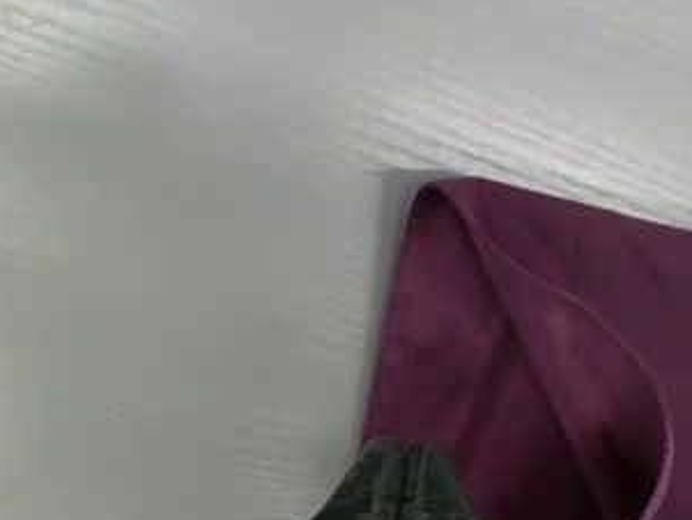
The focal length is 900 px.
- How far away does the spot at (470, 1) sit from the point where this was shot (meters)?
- 0.273 metres
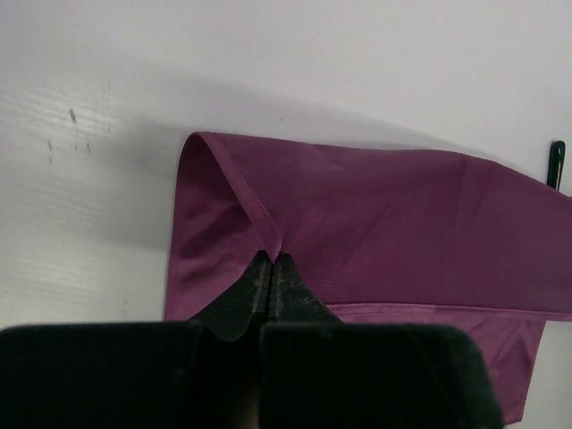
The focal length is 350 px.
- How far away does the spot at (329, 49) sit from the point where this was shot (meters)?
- 0.268 metres
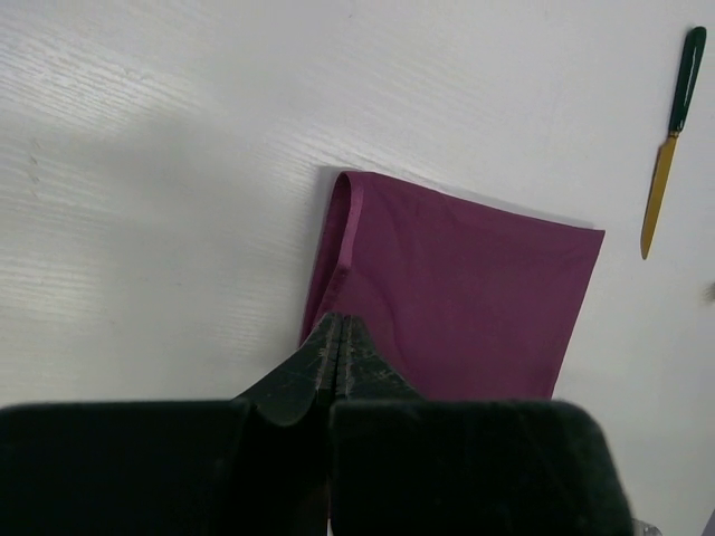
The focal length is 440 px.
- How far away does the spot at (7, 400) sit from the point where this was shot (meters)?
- 0.223 metres
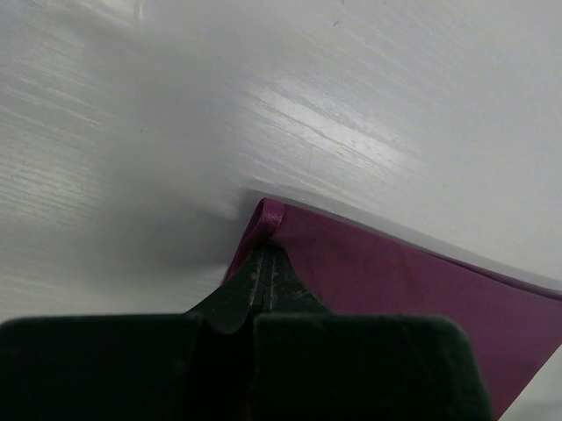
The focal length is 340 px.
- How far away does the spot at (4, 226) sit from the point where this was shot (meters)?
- 0.116 metres
